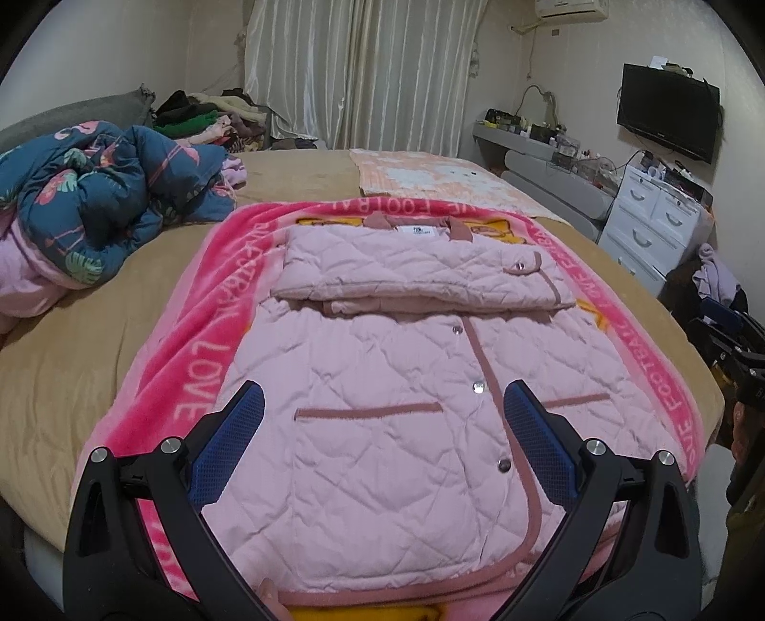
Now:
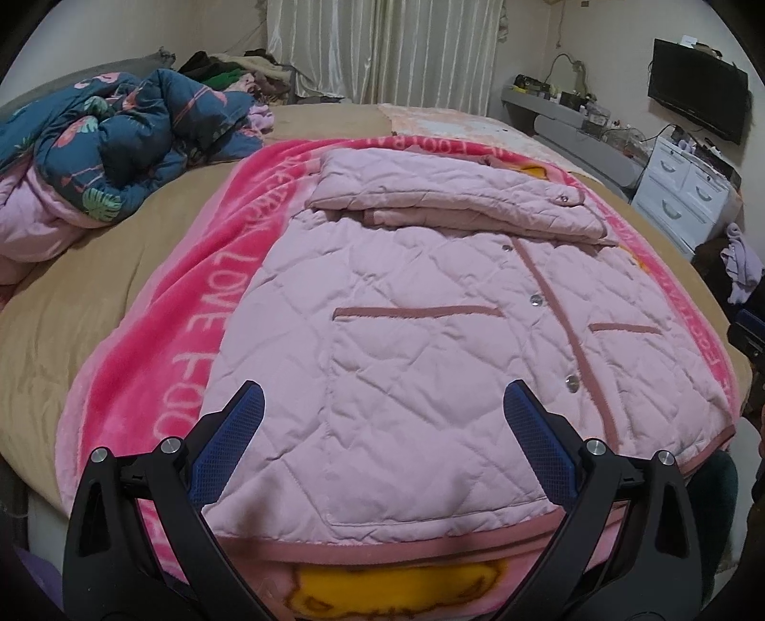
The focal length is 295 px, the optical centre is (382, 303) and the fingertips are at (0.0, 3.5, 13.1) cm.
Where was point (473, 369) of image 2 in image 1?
[407, 465]
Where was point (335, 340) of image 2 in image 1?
[297, 439]
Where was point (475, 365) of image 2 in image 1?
[408, 462]
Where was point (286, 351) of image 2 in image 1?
[257, 448]
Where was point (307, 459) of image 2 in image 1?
[280, 533]
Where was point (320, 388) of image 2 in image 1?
[286, 479]
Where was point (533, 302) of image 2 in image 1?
[476, 388]
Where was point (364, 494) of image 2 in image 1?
[322, 559]
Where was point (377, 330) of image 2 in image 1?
[330, 433]
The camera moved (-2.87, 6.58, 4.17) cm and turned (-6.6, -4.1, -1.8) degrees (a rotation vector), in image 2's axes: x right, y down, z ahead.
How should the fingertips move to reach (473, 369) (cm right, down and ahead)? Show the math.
In image 1: (407, 465)
Lens distortion: too large to triangulate
Depth ≈ 19.4 cm
Right of the camera ≈ 6.3 cm
Down from the camera ≈ 4.5 cm
Offset = (right, down, depth) − fingertips = (6.3, 4.5, 19.4) − (0.0, 3.5, 13.1) = (6.3, 1.0, 6.3) cm
If I closed now, would that point be between the fingertips? no
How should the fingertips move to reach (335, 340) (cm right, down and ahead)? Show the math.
In image 1: (297, 439)
Lens distortion: too large to triangulate
Depth ≈ 21.3 cm
Right of the camera = (x − centre x) × depth ÷ focal length = (335 − 382) × 21.3 ÷ 295 = -3.4 cm
Down from the camera = (y − centre y) × depth ÷ focal length = (340 − 303) × 21.3 ÷ 295 = 2.7 cm
Offset = (right, down, depth) − fingertips = (-3.4, 2.7, 21.3) − (0.0, 3.5, 13.1) = (-3.4, -0.8, 8.2) cm
If I closed now, would that point be between the fingertips? no
